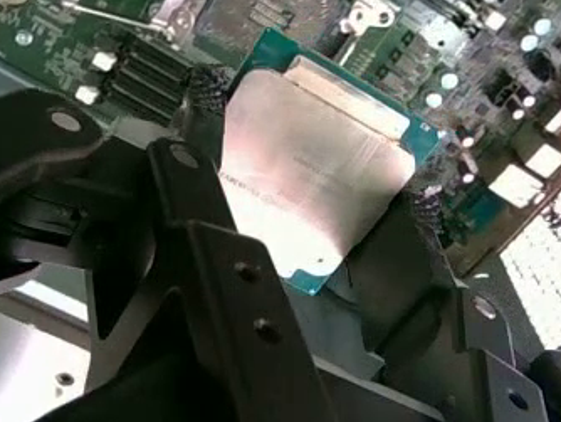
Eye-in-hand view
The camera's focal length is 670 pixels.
The spot at pixel (450,357) vs the cpu at (313,172), which is nearer the lens?
=> The spot at pixel (450,357), by the look of it.
What's the depth of the spot at pixel (519,29) in this frame, in centimetres?
=> I'd estimate 32.8 cm.
how far is the spot at pixel (185,21) from the cpu at (313,172) in real life
(in centimetres)
=> Approximately 19.8 cm.
how far away is the spot at pixel (185,21) from the camera in this shot
(in centimetres)
=> Maybe 31.7 cm.
